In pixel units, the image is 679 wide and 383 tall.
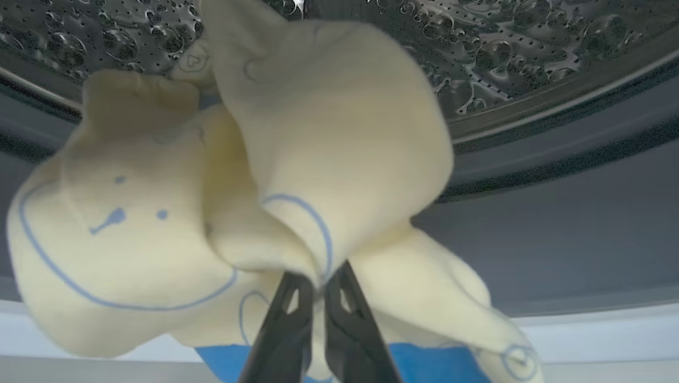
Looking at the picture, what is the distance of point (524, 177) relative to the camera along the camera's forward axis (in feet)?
0.625

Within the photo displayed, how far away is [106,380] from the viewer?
1.505 ft

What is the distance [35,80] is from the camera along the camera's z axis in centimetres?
19.1

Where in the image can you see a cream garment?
[322, 138]

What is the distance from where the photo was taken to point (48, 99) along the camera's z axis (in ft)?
0.626

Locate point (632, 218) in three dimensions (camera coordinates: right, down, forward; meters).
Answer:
(0.112, 0.010, 0.151)

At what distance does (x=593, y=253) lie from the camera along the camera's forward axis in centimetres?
16.0

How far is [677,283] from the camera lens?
0.142 metres

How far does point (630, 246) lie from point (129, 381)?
0.524 m

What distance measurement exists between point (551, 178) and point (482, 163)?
0.035m

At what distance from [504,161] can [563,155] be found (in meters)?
0.027

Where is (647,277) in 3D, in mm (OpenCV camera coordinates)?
(116, 32, 148)

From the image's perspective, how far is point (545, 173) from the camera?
0.184 meters

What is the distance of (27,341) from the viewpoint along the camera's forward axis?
21.5 cm
